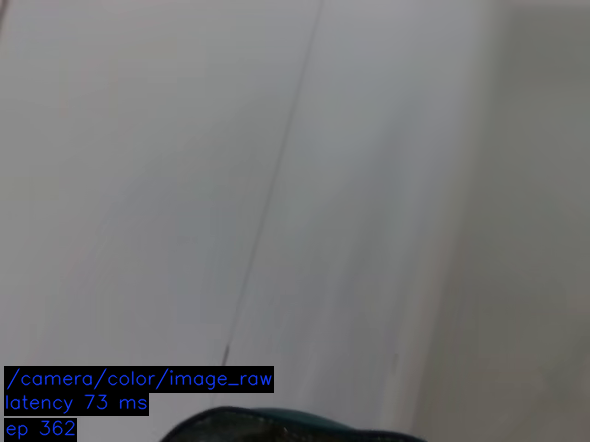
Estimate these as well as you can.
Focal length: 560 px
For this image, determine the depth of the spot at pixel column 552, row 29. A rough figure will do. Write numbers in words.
One hundred sixty-three centimetres
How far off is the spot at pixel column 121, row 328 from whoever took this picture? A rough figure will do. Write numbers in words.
Fifty centimetres
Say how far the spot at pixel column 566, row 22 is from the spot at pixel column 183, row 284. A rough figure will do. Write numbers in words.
One hundred fifty-two centimetres
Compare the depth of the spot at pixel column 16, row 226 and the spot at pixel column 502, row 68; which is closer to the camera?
The spot at pixel column 16, row 226
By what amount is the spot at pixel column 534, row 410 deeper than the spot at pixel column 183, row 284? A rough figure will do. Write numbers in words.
Ninety-three centimetres
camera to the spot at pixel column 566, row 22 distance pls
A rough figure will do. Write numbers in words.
One hundred sixty-two centimetres
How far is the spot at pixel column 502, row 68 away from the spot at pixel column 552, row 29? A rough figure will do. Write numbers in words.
Seventeen centimetres
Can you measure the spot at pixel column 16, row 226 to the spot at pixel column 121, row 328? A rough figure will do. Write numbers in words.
Fifteen centimetres
